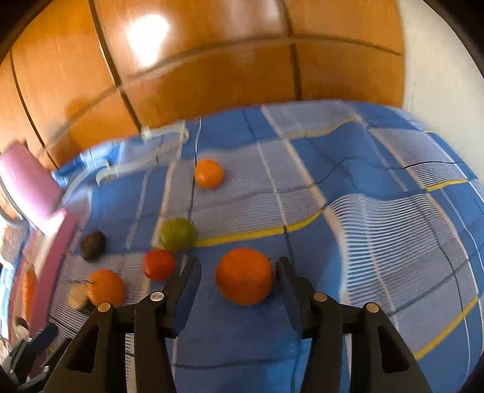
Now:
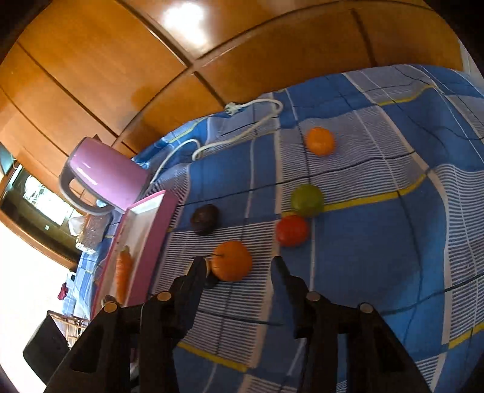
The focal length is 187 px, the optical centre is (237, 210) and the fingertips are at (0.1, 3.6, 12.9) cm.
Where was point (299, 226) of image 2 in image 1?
[165, 261]
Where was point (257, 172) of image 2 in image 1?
[146, 202]
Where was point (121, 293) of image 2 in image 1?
[27, 311]
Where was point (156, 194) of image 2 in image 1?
[59, 216]
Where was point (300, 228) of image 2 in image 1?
[166, 262]
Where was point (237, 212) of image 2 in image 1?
[121, 241]
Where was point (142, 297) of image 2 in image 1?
[42, 318]
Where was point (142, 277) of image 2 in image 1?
[42, 298]
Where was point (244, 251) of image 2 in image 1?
[118, 279]
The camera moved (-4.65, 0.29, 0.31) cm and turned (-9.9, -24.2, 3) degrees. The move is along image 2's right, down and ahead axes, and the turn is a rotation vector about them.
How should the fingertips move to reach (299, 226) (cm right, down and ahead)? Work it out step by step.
Same point in image 1: (165, 261)
Lens distortion: too large to triangulate
Depth by eye ≈ 15.2 cm
Right of the camera ≈ 5.2 cm
Down from the camera ≈ 1.3 cm
From the fingertips = (right, down, depth) - fingertips = (5.2, 1.3, 15.2) - (0.1, 3.6, 12.9) = (5.1, -2.3, 2.3) cm
Between the fingers? no
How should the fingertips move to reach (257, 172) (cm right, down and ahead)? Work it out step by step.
Same point in image 1: (146, 202)
Lens distortion: too large to triangulate
Depth by eye ≈ 24.3 cm
Right of the camera ≈ 2.7 cm
Down from the camera ≈ -5.2 cm
From the fingertips = (right, down, depth) - fingertips = (2.7, -5.2, 24.3) - (0.1, 3.6, 12.9) = (2.6, -8.8, 11.4) cm
Between the fingers? no
